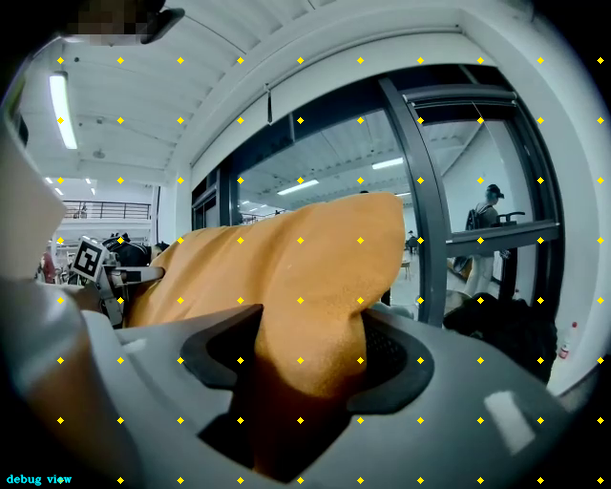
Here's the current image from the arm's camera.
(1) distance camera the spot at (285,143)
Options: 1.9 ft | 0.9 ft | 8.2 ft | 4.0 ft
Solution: 4.0 ft
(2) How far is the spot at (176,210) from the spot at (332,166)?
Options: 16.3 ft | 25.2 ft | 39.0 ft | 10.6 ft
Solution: 10.6 ft
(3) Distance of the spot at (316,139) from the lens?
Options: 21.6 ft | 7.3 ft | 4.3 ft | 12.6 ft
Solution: 7.3 ft
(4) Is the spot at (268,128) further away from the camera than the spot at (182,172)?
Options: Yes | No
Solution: No
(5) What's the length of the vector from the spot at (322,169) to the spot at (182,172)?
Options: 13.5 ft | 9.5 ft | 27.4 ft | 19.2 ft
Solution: 9.5 ft
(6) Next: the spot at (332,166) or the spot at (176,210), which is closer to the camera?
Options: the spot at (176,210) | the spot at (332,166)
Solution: the spot at (176,210)
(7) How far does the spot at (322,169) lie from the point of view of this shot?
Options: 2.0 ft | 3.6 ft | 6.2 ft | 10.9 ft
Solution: 10.9 ft
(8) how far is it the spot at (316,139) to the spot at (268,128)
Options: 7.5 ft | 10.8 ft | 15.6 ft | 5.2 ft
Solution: 5.2 ft
